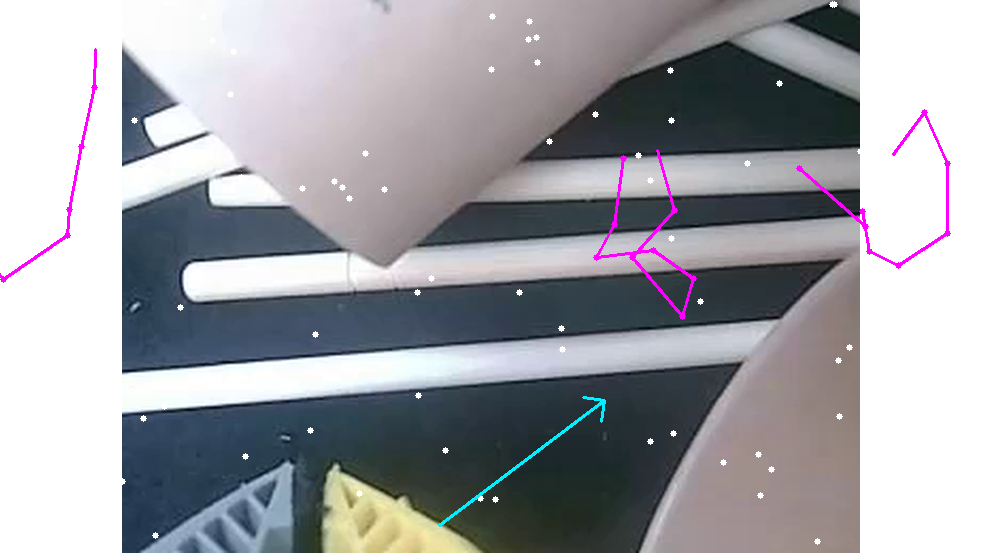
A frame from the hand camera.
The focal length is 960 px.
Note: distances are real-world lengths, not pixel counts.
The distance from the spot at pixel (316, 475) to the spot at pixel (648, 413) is 5 cm.
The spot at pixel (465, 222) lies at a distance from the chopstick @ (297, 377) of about 3 cm.
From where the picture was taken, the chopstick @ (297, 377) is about 14 cm away.
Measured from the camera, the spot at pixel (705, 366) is 14 cm away.
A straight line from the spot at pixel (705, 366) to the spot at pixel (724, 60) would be 5 cm long.
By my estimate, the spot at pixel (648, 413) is 14 cm from the camera.
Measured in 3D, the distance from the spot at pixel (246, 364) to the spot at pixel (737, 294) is 7 cm.
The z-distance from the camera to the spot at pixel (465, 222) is 14 cm.
